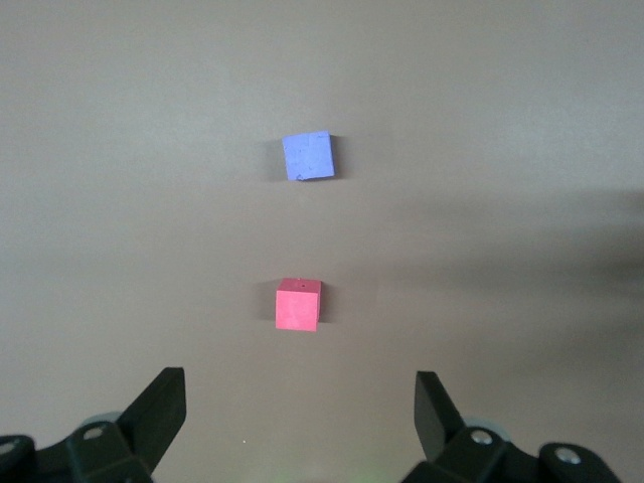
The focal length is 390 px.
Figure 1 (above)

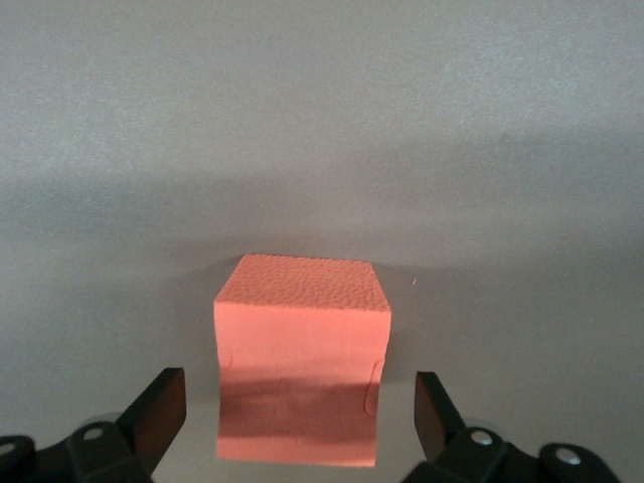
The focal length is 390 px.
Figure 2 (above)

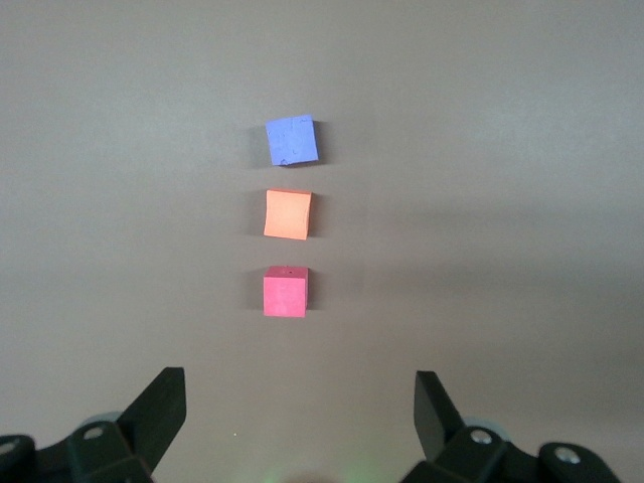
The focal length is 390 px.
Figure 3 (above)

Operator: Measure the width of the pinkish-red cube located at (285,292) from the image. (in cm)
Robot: ~6.3 cm
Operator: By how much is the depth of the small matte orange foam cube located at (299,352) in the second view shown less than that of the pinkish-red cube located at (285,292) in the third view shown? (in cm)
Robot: 43.0 cm
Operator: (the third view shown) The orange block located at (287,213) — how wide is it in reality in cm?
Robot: ~6.0 cm
